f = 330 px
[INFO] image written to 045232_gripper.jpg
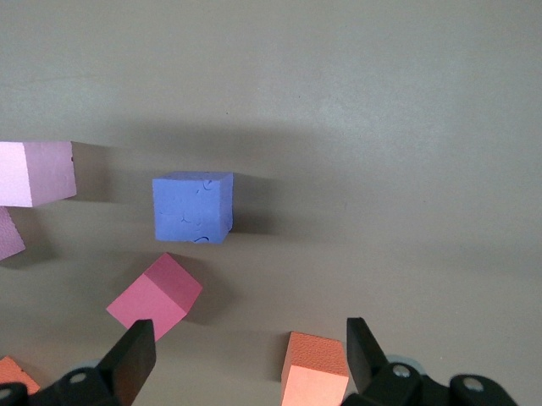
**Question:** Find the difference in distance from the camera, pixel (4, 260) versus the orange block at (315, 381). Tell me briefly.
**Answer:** Roughly 5.7 centimeters farther from the camera.

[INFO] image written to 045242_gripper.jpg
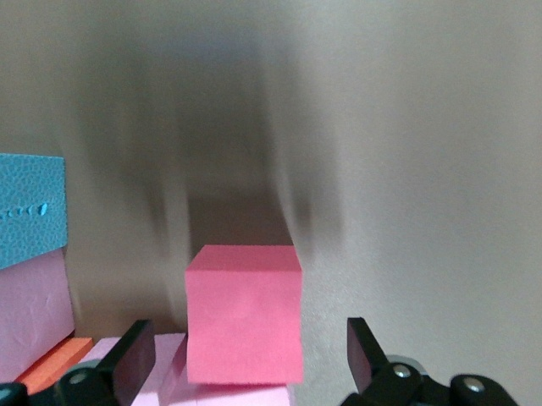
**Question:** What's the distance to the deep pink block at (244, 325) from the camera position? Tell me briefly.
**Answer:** That's 16.0 centimeters.

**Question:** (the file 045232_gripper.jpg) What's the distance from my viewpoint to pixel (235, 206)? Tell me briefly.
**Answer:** It's roughly 35.4 centimeters from the lens.

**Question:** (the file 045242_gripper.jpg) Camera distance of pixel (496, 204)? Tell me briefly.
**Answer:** Roughly 21.8 centimeters from the viewpoint.

